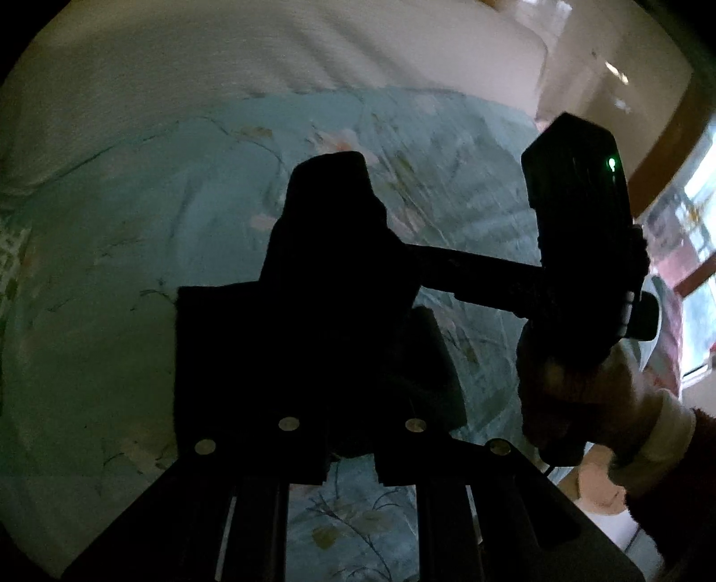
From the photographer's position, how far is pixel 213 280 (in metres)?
0.272

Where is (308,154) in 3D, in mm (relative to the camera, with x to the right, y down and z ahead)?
(-63, -211, 359)

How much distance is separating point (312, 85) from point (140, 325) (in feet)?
1.541

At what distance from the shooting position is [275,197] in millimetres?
328

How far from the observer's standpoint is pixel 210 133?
332 millimetres

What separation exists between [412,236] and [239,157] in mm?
267

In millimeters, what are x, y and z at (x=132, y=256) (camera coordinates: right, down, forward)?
(-275, -55, 262)

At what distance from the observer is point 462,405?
0.772ft

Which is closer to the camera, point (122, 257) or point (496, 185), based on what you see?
point (122, 257)

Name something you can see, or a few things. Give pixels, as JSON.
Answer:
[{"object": "black pants", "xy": [321, 294]}, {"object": "teal floral bedspread", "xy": [112, 277]}, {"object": "window", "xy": [697, 250]}]

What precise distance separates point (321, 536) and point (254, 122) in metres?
0.532

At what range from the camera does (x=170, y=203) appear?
297mm

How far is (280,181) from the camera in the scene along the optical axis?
337mm

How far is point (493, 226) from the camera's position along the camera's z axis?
1.172ft

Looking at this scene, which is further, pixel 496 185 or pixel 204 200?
pixel 496 185

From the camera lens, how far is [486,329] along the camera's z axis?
290 mm

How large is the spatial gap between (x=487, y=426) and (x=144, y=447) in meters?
0.346

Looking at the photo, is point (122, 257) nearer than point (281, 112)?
Yes
